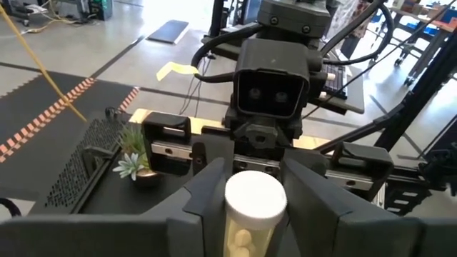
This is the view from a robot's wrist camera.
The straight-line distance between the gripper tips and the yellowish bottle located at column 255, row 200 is 0.021 metres.
